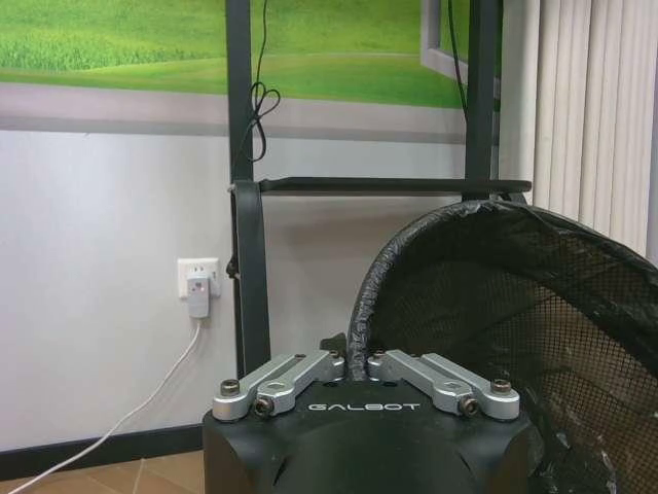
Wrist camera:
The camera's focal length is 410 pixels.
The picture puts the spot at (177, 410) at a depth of 0.889 m.
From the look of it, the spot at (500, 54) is 0.965 m from the camera.
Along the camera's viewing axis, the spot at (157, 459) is 0.872 m out.
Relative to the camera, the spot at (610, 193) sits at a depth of 0.946 m.
